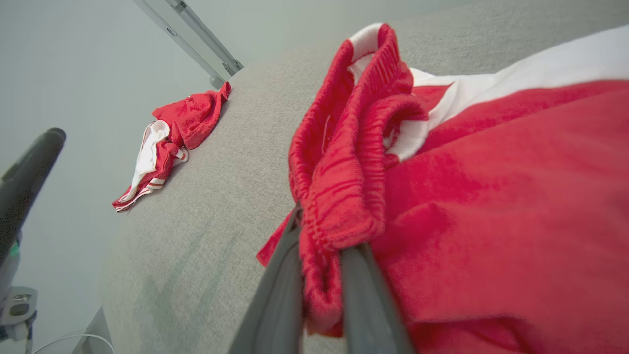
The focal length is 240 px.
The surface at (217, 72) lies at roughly 1.020 m from the camera.
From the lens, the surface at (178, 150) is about 0.353 m away.
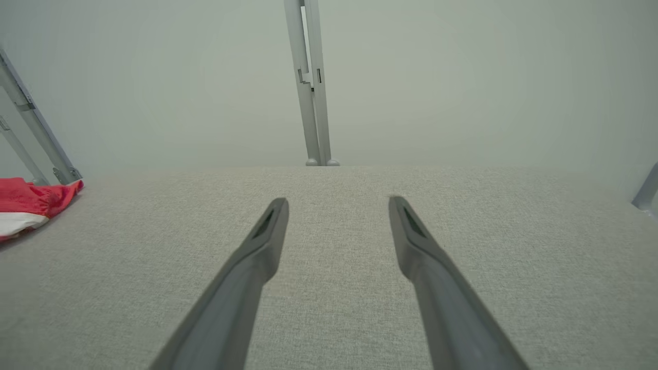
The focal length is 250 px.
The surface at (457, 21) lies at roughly 0.550 m from the camera.
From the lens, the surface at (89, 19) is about 0.671 m away.
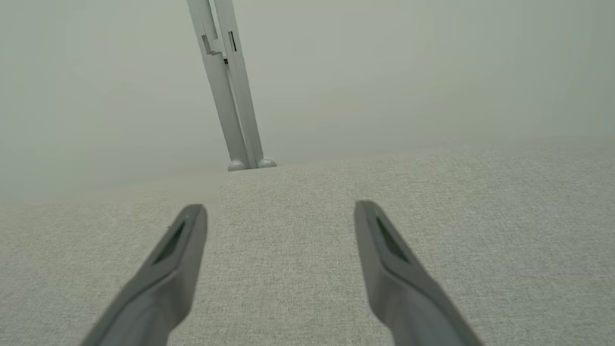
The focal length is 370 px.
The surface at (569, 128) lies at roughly 0.731 m from the camera.
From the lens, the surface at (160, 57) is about 0.698 m away.
